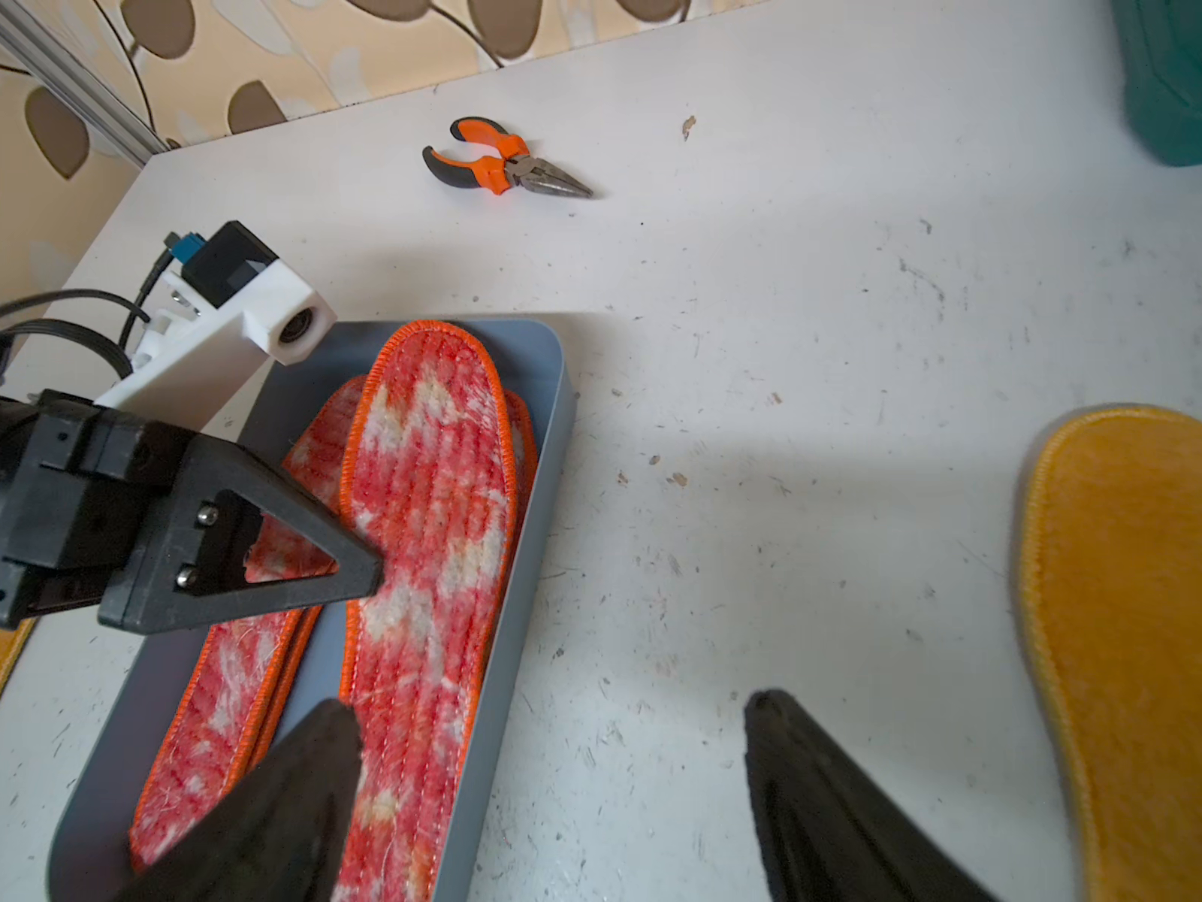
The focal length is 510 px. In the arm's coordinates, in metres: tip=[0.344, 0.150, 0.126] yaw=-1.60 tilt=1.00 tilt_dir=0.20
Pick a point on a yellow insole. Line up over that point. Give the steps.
Yellow insole: pixel (1140, 493)
Going straight down, the gripper lands at: (647, 735)
Error right in the image ≈ 0.172 m
Error up in the image ≈ 0.068 m
Image right, in the arm's axes = (cos(yaw), sin(yaw)) = (cos(-1.60), sin(-1.60)) = (-0.029, -1.000)
Image up, in the arm's axes = (-sin(yaw), cos(yaw)) = (1.000, -0.029)
Move = error right · image right + error up · image up = 0.172 · (-0.029, -1.000) + 0.068 · (1.000, -0.029) = (0.063, -0.174) m
Target = tip + move = (0.344, 0.150) + (0.063, -0.174) = (0.407, -0.024) m
Length of the move = √(0.063² + (-0.174)²) = 0.185 m
Already lined up (within 0.02 m)? 0.185 ≥ 0.02, so no
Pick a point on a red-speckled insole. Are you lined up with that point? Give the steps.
Red-speckled insole: pixel (428, 477)
Going straight down, the gripper lands at: (647, 735)
Error right in the image ≈ -0.081 m
Error up in the image ≈ 0.093 m
Image right, in the arm's axes = (cos(yaw), sin(yaw)) = (cos(-1.60), sin(-1.60)) = (-0.029, -1.000)
Image up, in the arm's axes = (-sin(yaw), cos(yaw)) = (1.000, -0.029)
Move = error right · image right + error up · image up = -0.081 · (-0.029, -1.000) + 0.093 · (1.000, -0.029) = (0.095, 0.078) m
Target = tip + move = (0.344, 0.150) + (0.095, 0.078) = (0.439, 0.228) m
Length of the move = √(0.095² + 0.078²) = 0.123 m
Lined up (within 0.02 m)? 0.123 ≥ 0.02, so no
